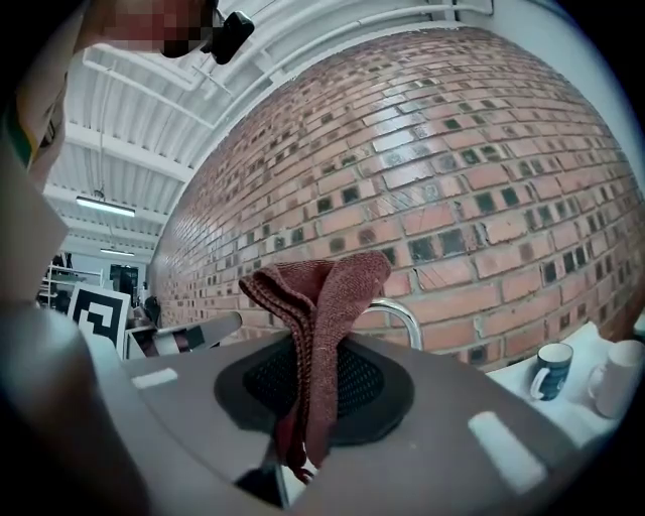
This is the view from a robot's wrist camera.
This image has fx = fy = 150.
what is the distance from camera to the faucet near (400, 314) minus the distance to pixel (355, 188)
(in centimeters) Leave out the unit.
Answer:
-15.4
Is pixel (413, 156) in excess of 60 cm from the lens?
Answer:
no
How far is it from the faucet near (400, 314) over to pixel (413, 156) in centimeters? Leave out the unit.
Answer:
37.0
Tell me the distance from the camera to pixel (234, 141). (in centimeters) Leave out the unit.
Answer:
85.3
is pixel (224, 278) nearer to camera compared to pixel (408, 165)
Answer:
no
